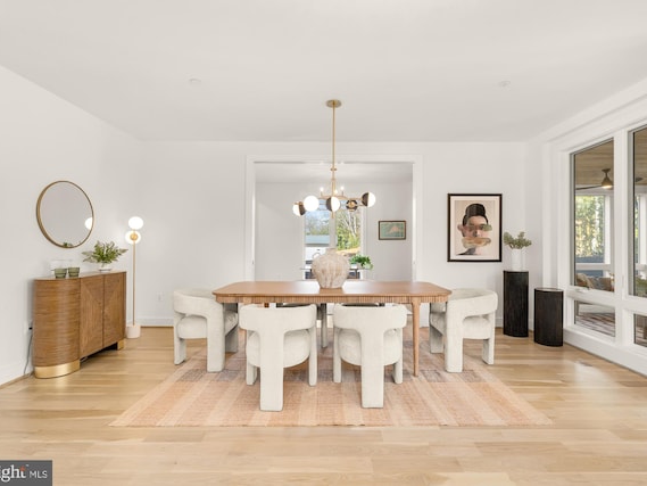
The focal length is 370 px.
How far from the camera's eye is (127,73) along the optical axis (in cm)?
322

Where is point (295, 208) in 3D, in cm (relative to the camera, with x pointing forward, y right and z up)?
(457, -35, 42)

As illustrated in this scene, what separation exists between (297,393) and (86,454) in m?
1.37

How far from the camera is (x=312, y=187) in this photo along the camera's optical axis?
805 cm

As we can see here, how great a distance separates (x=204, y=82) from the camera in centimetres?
335

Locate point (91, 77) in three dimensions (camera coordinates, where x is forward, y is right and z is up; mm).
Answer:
(3325, -2045, 1457)

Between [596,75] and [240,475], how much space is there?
4010mm

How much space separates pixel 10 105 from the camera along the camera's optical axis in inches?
128

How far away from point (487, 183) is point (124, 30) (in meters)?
4.59

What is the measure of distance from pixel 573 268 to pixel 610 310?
77 centimetres

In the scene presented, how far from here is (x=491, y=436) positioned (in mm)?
2219

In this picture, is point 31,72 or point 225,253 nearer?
point 31,72

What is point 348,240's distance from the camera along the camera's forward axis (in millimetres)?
8187

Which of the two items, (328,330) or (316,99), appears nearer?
(316,99)

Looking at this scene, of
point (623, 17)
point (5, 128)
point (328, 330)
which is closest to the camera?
point (623, 17)

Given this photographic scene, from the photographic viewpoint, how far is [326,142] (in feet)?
17.1

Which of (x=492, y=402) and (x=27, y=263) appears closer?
(x=492, y=402)

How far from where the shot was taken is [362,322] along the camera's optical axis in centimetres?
269

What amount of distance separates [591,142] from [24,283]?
5.91m

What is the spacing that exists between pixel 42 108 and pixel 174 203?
1937 mm

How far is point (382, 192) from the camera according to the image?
809cm

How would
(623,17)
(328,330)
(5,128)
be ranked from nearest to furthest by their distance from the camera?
(623,17) < (5,128) < (328,330)

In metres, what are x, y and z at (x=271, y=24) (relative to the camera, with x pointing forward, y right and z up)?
(2.43, -0.34, 1.44)
